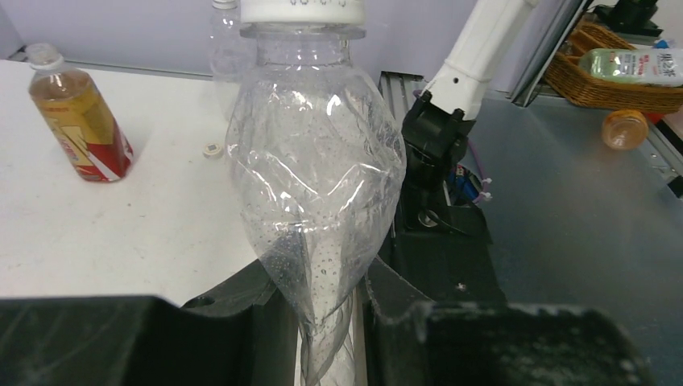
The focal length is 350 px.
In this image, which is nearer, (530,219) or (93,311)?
(93,311)

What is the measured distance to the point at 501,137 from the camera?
25.92 inches

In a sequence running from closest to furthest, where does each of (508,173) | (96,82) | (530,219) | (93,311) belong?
(93,311) < (530,219) < (508,173) < (96,82)

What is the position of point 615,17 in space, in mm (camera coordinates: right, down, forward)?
(883, -576, 1101)

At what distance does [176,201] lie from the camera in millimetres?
484

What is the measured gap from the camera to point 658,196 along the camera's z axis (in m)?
0.598

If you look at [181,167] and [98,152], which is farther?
[181,167]

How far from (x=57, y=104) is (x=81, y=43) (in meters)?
0.425

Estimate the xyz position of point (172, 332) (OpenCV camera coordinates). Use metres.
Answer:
(-0.019, 0.016, 0.040)

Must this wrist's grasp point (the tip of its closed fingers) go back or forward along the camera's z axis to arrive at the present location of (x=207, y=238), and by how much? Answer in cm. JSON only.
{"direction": "forward", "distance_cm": 30.3}

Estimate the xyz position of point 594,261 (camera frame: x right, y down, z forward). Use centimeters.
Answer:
(36.7, 9.3, 49.6)

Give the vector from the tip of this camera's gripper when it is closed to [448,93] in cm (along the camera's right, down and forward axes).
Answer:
(13.5, -14.1, 26.6)

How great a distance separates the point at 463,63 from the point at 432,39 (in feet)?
1.106

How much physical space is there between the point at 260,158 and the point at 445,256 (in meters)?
0.429

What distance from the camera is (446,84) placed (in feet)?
1.357

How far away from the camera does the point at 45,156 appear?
51.0cm

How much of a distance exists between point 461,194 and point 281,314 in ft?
1.655

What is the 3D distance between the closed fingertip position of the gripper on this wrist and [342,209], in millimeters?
69

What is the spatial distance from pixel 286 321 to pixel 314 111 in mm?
58

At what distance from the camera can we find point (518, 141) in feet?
2.154

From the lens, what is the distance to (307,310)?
0.083 meters

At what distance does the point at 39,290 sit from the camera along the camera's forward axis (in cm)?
38.7

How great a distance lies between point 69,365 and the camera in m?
0.031

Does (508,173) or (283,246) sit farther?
(508,173)

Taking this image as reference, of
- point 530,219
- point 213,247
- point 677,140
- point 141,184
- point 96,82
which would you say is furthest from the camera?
point 677,140

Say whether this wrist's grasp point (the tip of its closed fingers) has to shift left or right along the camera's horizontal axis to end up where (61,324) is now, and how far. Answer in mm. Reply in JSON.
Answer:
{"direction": "left", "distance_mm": 22}

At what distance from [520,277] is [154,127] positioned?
0.604m
